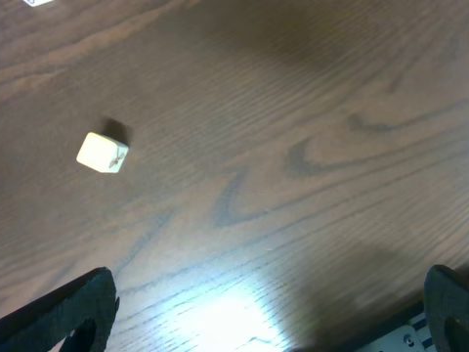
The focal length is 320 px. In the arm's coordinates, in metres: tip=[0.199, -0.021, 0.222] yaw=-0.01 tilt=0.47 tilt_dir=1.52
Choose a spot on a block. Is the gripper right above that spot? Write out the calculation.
Block: at (102, 155)
Spot straight below the gripper: (261, 217)
Error right in the picture ≈ -0.151 m
Error up in the picture ≈ 0.060 m
Picture right, in the arm's axes = (cos(yaw), sin(yaw)) = (cos(-0.01), sin(-0.01)) = (1.000, -0.010)
Picture up, in the arm's axes = (-sin(yaw), cos(yaw)) = (0.010, 1.000)
Move = error right × picture right + error up × picture up = -0.151 × (1.000, -0.010) + 0.060 × (0.010, 1.000) = (-0.150, 0.062) m
Target = tip + move = (0.199, -0.021) + (-0.150, 0.062) = (0.049, 0.041) m
Distance to move = √((-0.150)² + 0.062²) = 0.162 m
Lined up (within 0.02 m)? 0.162 ≥ 0.02, so no
